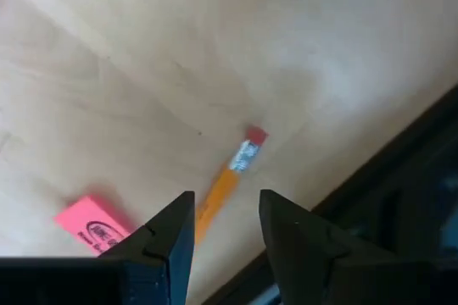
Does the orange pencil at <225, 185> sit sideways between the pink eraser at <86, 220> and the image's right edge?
yes
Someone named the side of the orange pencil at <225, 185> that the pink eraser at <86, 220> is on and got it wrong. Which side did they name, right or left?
right
